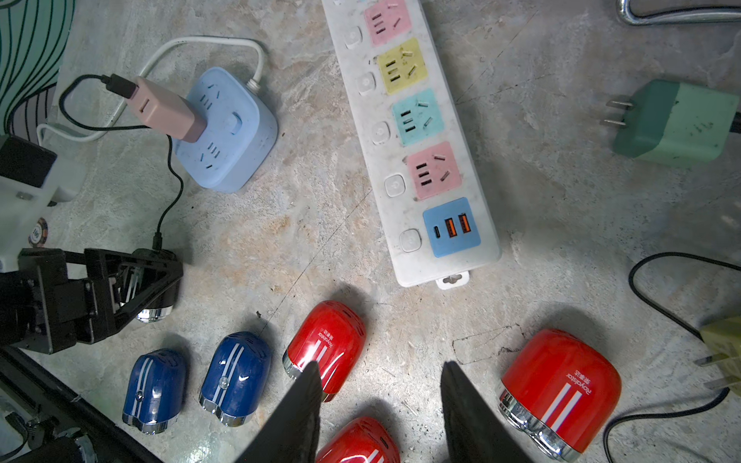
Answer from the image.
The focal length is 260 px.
The gap from the gripper tips to the white power strip is around 6 in.
Aligning the TCP with the green charger requires a shift to the right.
